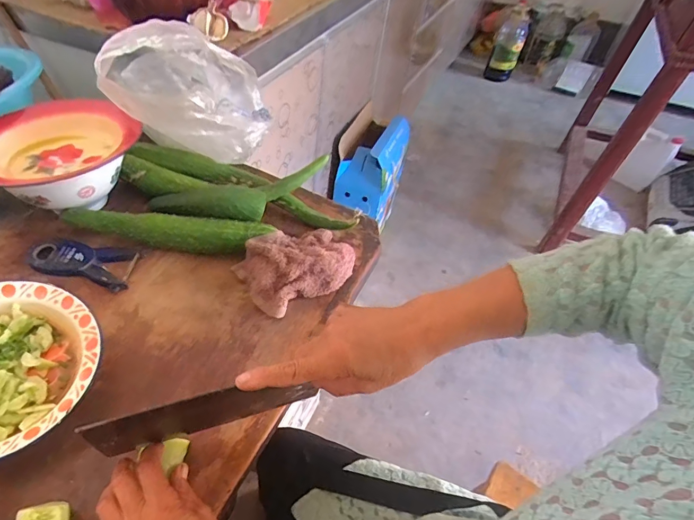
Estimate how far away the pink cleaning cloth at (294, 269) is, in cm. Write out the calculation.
Edges: (232, 269), (353, 269)
Actual span: about 16.1 cm
Span in the image = 353 - 232 = 121 px
Focal length: about 420 px
Depth = focal length * actual span / span in the image = 420 * 16.1 / 121 = 55.9 cm
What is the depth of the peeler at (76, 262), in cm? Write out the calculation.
Edges: (28, 257), (126, 283)
Actual span: about 13.7 cm
Span in the image = sqrt((126 - 28)^2 + (283 - 257)^2) = 101 px
Depth = focal length * actual span / span in the image = 420 * 13.7 / 101 = 57.0 cm
